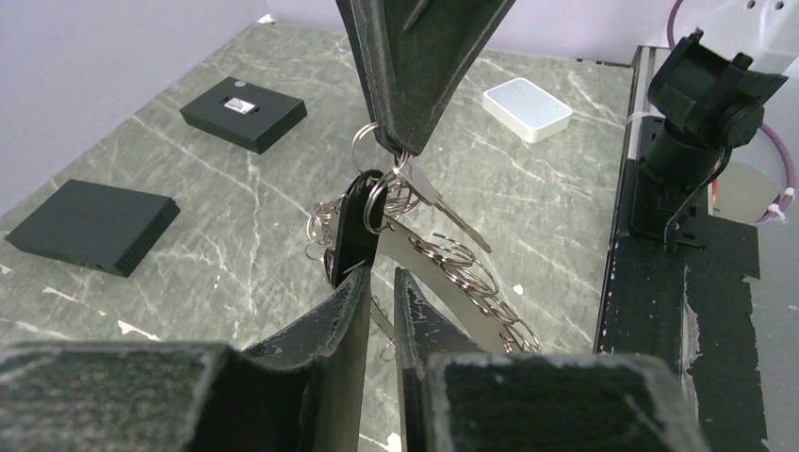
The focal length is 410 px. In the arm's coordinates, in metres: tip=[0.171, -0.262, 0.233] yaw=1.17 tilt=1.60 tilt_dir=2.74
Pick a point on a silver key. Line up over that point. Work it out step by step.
Silver key: at (412, 173)
Going straight down, the gripper lands at: (381, 276)
Offset right in the picture: about 0.014 m
Offset up in the picture: about 0.019 m
Picture right, in the arm's axes = (cos(yaw), sin(yaw)) = (cos(1.17), sin(1.17)) = (0.390, 0.921)
Picture up, in the arm's axes = (-sin(yaw), cos(yaw)) = (-0.921, 0.390)
Move = offset right * picture right + offset up * picture up = 0.014 * (0.390, 0.921) + 0.019 * (-0.921, 0.390) = (-0.012, 0.020) m
New position = tip + move = (0.171, -0.262) + (-0.012, 0.020) = (0.159, -0.242) m
Length of the move = sqrt((-0.012)^2 + 0.020^2) = 0.023 m
Already lined up (within 0.02 m)? 0.023 >= 0.02, so no
